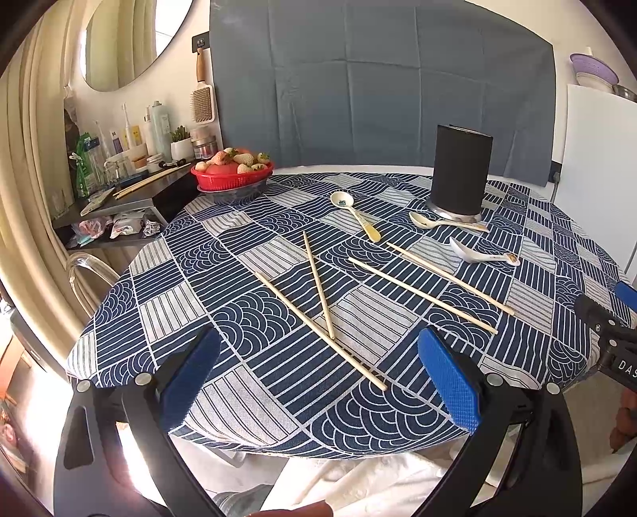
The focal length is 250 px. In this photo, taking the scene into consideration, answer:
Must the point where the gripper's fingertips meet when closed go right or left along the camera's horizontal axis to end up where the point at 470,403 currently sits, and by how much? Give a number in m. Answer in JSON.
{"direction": "right", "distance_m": 0.050}

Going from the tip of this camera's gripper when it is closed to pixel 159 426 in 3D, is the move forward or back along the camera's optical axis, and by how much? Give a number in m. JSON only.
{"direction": "back", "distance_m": 0.085}

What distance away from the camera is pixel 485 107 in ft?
1.65

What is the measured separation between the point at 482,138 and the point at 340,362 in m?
0.39

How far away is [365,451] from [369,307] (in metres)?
0.14

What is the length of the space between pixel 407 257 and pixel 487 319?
0.428ft

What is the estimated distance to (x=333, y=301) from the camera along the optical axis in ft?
0.79

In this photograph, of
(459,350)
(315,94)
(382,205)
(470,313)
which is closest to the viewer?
(459,350)

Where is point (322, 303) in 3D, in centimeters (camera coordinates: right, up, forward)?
(0.5, -4.2, 23.2)

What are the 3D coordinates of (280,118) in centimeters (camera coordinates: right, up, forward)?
(-10.2, 39.1, 59.6)

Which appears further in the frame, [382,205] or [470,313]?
[382,205]

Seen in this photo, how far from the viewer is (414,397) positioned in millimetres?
151

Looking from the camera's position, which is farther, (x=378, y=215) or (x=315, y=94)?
(x=315, y=94)

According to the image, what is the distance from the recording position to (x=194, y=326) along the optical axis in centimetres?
21.6

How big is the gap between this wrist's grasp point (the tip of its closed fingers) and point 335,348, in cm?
7.5

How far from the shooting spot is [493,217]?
0.39 meters

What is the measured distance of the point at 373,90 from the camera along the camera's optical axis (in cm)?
53.3

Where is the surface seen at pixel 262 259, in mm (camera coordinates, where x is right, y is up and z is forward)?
(-69, 0, 307)

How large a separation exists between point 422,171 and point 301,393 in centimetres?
66.0

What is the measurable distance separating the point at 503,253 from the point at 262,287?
13.65 inches

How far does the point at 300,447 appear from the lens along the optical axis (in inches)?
5.16

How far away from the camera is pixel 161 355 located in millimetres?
184

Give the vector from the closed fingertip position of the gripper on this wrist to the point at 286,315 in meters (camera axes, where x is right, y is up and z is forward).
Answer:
(-0.029, -0.019, 0.099)

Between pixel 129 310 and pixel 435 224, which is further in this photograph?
pixel 435 224

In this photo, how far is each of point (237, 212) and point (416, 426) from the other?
431 millimetres

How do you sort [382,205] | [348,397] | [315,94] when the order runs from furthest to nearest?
[315,94] → [382,205] → [348,397]

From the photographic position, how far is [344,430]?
0.14 meters
